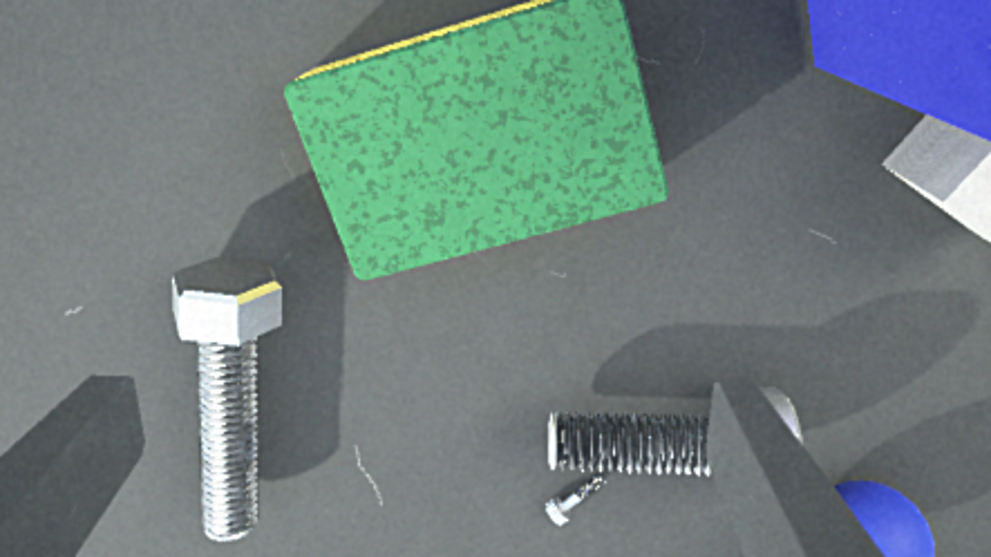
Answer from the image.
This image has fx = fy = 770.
Aligning the fingers with the sponge at (482,133), as seen in the wrist camera, takes a vertical move of 0.014 meters up.
To line the gripper up with the bolt at (562,506), it should move 0.036 meters to the right and 0.133 meters down.
For the tool tip to get to the bolt at (643,439), move it 0.060 meters to the right, 0.090 meters down and 0.115 meters forward.
The left-right offset of the sponge at (482,133) with respect to the end effector is 0.007 meters to the right.
For the arm to point straight at the ball, its up/down shift in the gripper's own frame is 0.116 meters down.
